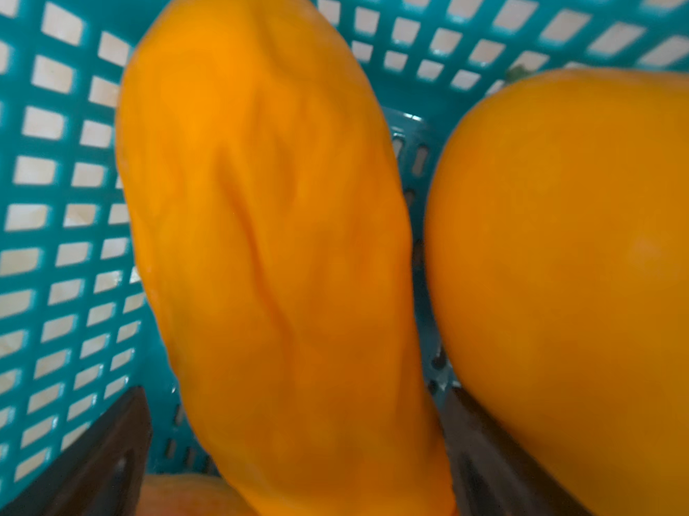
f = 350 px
[INFO] delta to the wrinkled orange mango at (272, 211) (gripper frame): 6 mm left, then 58 mm up, then 3 mm back
